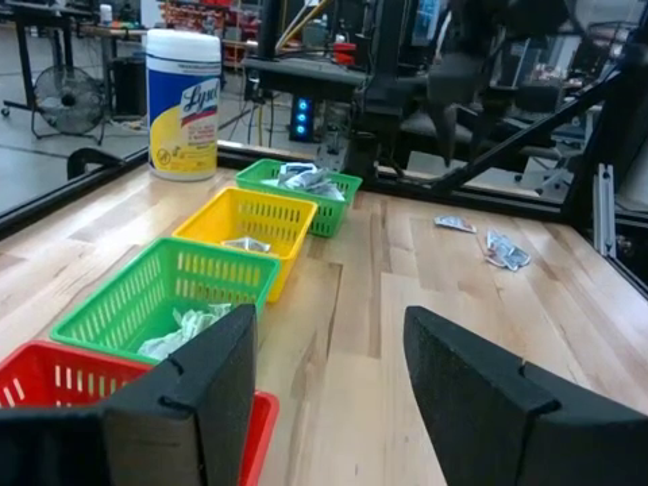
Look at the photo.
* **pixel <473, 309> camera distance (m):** 0.488
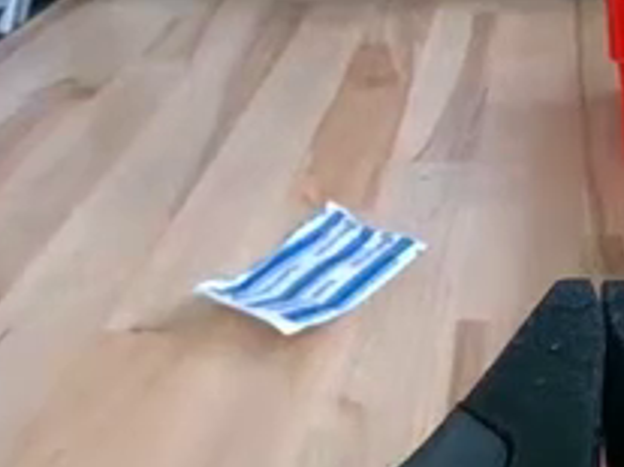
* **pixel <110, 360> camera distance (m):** 0.373
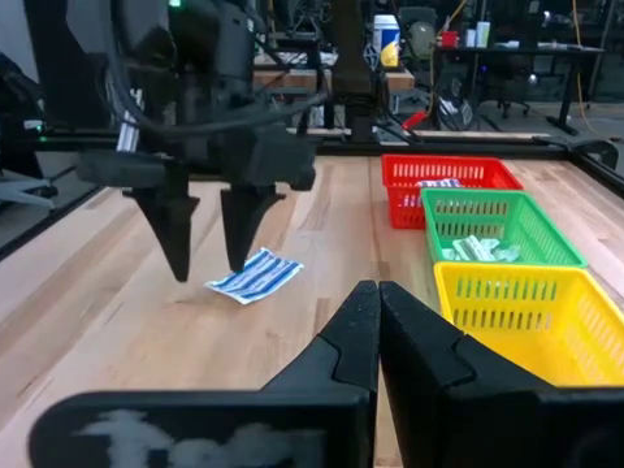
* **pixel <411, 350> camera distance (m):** 0.075
